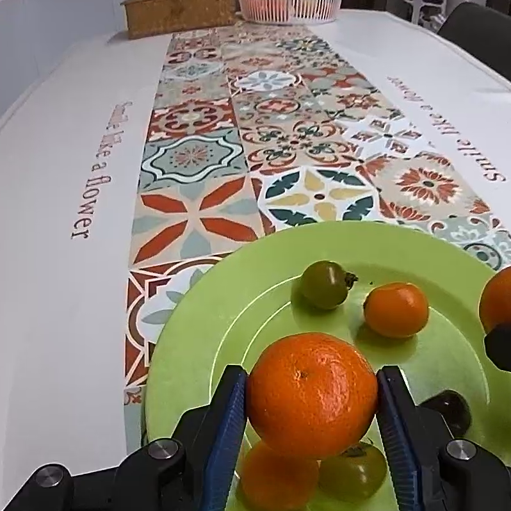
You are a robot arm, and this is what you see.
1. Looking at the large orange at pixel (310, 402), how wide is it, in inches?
About 1.5 in.
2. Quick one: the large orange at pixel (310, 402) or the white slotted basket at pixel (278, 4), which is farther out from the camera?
The white slotted basket.
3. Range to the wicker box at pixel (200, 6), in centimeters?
About 70.1 cm.
